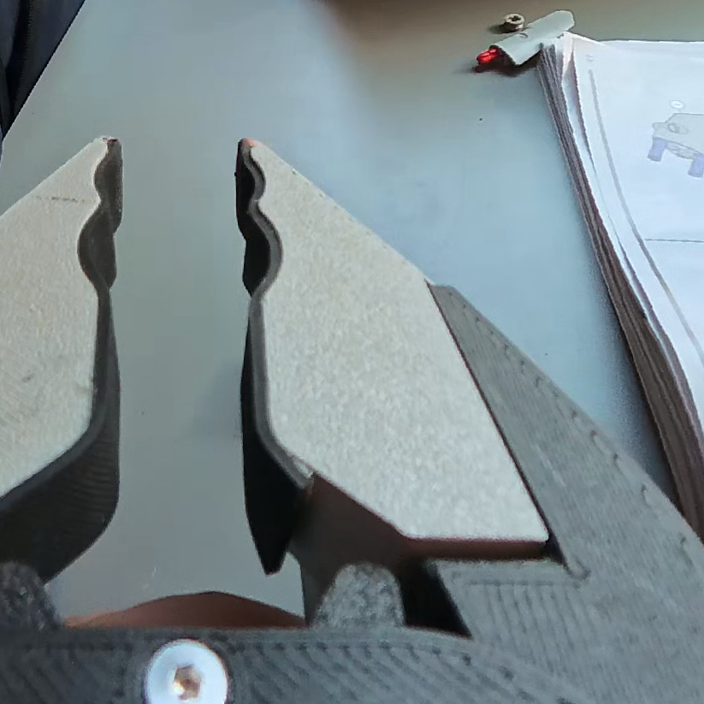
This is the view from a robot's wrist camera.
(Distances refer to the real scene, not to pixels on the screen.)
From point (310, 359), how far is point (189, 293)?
I'd say 14 cm.
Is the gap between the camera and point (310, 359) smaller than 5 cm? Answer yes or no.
no
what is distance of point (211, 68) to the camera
Approximately 28 cm.
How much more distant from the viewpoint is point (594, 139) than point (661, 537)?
Around 17 cm, I think.
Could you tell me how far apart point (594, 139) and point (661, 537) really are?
The distance is about 20 cm.
